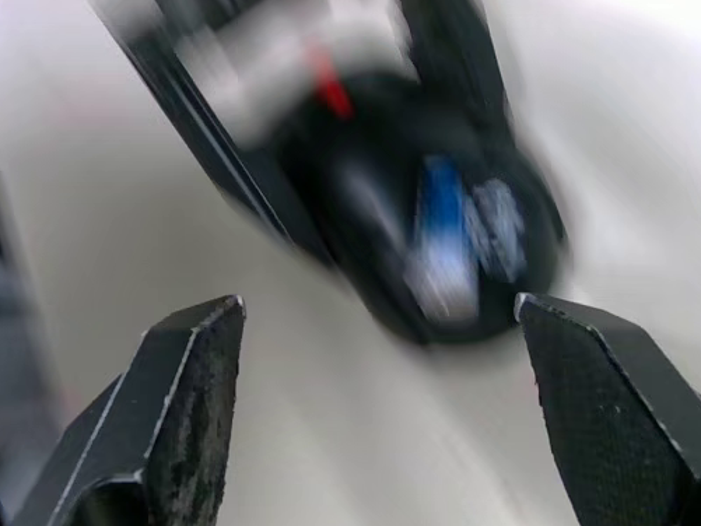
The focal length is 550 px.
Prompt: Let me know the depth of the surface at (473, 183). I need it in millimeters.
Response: It's about 148 mm away.

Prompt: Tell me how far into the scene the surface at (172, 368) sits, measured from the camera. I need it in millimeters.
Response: 67 mm.

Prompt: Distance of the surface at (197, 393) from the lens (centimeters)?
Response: It's about 7.1 cm away.

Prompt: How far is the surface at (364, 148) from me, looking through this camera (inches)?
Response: It's roughly 6.2 in from the lens.

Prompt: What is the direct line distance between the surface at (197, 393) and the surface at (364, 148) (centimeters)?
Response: Around 10.3 cm, point to point.

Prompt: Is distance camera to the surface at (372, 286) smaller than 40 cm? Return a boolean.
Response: true

